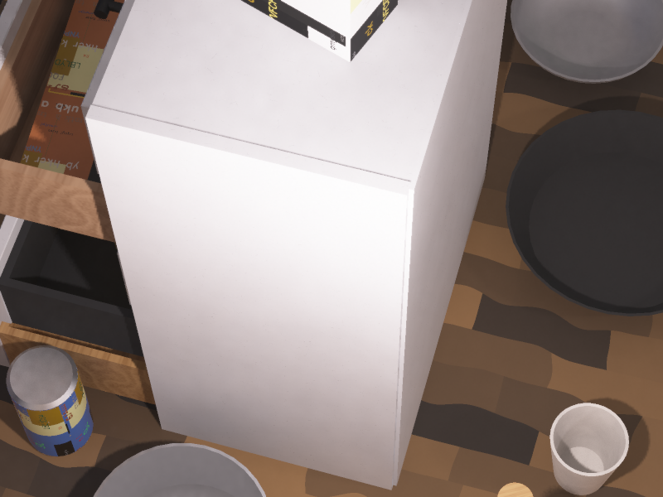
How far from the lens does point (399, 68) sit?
50.45 inches

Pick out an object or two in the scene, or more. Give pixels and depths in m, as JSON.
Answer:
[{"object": "can", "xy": [50, 400], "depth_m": 1.649}, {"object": "cup", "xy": [587, 446], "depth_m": 1.745}]

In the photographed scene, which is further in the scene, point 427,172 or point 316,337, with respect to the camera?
point 316,337

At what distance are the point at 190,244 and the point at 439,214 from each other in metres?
0.216

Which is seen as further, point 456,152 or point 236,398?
point 236,398

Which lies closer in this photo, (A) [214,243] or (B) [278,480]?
(A) [214,243]

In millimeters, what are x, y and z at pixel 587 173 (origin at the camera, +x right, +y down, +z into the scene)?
(269, -79, 1893)

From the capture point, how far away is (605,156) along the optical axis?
6.242 feet

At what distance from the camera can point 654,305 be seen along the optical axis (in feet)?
5.969

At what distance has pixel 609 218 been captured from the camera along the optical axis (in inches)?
73.51

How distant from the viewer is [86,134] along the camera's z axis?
147.9 centimetres

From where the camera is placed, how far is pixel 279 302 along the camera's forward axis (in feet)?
4.718

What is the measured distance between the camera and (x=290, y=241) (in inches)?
52.76

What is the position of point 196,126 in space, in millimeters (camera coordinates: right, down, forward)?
(-94, -85, 1260)

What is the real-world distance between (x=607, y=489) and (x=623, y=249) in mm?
261

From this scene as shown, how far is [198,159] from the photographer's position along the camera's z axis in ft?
4.168

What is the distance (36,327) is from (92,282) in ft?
0.222

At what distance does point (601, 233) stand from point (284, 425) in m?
0.416
